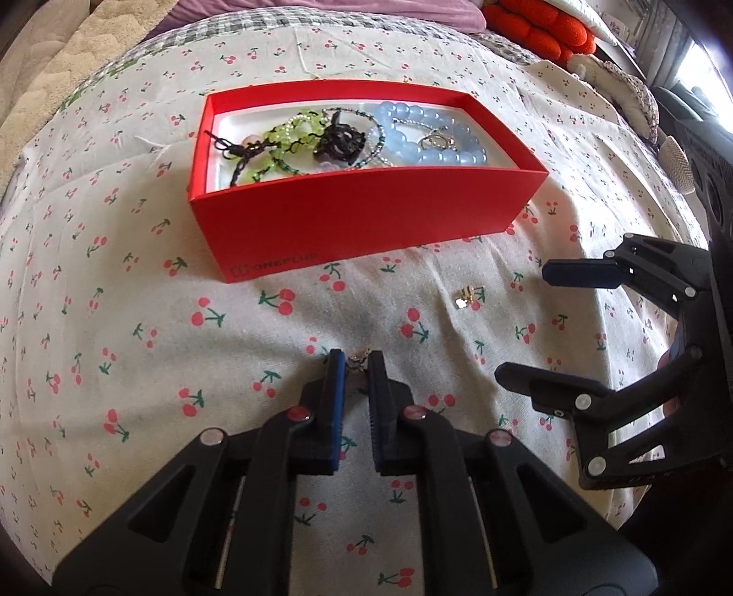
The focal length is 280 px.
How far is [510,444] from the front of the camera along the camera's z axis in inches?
2.35

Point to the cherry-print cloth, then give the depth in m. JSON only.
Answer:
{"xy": [138, 367], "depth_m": 0.096}

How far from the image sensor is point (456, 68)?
0.289 meters

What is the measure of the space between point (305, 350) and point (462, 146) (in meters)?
0.146

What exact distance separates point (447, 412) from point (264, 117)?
0.176 metres

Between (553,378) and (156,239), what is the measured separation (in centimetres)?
20.0

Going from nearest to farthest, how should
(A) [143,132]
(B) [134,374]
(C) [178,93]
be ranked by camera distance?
(B) [134,374]
(A) [143,132]
(C) [178,93]

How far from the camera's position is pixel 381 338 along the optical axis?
0.128 meters

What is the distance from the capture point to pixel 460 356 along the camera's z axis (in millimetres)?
129

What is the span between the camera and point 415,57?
27.3 centimetres

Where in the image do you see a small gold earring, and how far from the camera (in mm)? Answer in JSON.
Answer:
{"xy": [356, 361], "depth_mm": 122}

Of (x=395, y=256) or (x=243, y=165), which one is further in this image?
(x=395, y=256)

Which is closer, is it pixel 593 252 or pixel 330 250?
pixel 330 250

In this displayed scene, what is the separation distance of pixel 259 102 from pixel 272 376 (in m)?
0.145

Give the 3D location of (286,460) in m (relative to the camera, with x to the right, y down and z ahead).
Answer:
(-0.016, 0.041, 0.058)

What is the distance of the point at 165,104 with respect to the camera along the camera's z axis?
0.161 metres

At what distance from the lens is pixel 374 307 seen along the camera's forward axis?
0.132 metres

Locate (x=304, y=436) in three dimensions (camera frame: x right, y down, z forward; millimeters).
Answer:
(-14, 41, 71)

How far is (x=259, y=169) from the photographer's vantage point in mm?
111
